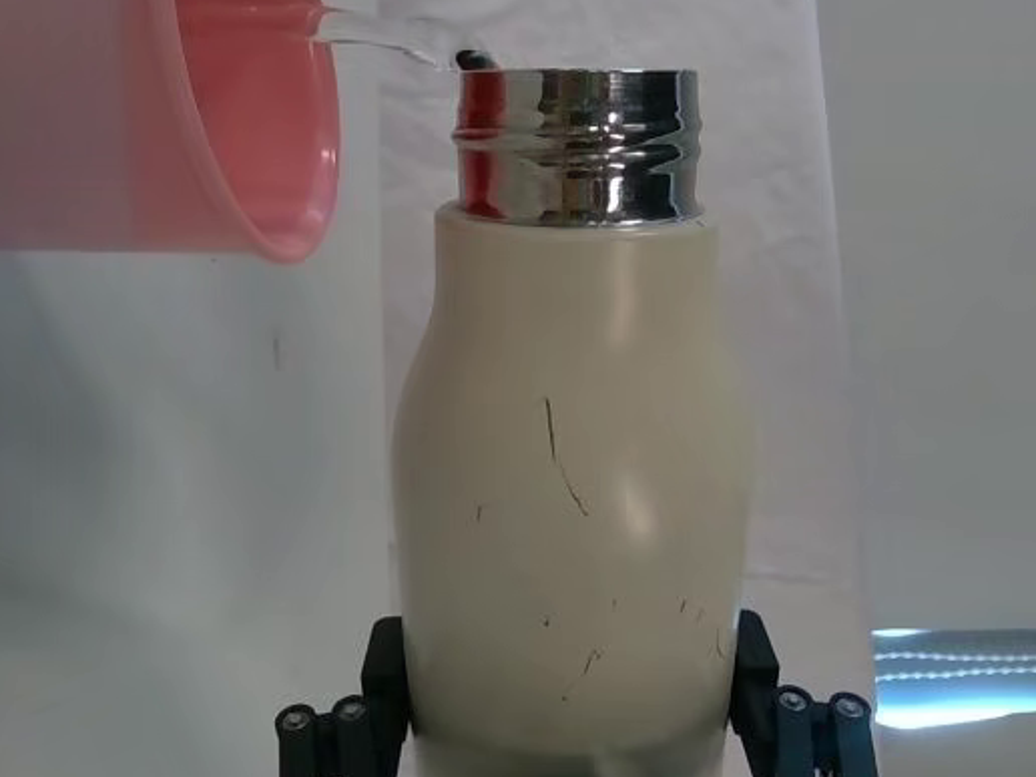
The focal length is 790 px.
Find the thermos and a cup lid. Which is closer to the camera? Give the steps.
Thermos: pixel (577, 492), depth ≈ 12.6 cm
Cup lid: pixel (109, 71), depth ≈ 10.2 cm
Depths: 10.2 < 12.6
Closer to the camera: cup lid
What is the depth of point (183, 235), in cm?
12.4
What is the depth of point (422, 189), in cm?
57.1
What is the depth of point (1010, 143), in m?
0.768
